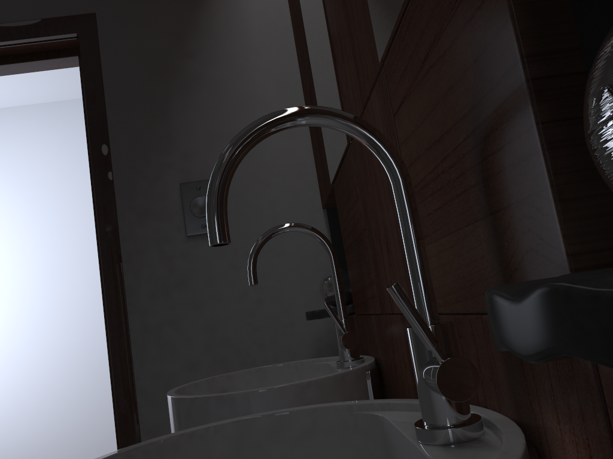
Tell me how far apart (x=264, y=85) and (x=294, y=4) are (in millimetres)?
252

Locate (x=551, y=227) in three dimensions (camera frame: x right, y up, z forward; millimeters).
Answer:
(154, 1, 333)

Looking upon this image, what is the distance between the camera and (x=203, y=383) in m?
1.16

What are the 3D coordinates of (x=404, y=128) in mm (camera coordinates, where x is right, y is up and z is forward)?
(115, 118, 619)

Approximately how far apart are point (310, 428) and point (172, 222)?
1.06 m

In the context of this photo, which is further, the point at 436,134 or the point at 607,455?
the point at 436,134

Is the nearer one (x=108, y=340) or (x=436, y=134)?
(x=436, y=134)

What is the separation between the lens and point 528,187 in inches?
13.9

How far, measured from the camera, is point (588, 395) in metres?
0.32

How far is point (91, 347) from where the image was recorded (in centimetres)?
303

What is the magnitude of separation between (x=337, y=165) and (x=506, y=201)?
2.53 ft

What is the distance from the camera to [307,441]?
0.63m

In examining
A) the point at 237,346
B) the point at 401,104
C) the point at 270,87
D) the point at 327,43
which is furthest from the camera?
the point at 270,87

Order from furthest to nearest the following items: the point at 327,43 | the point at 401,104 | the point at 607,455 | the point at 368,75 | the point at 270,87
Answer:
1. the point at 270,87
2. the point at 327,43
3. the point at 368,75
4. the point at 401,104
5. the point at 607,455

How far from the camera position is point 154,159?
63.1 inches

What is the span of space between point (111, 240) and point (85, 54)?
59 centimetres

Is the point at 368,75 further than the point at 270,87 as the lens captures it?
No

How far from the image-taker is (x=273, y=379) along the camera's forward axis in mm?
1250

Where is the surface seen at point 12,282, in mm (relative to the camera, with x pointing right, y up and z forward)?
(-1693, -309, 3061)

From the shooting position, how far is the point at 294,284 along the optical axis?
156cm

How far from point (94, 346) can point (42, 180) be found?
1.04m

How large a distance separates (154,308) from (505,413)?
1.25 metres

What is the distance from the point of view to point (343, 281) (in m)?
1.36
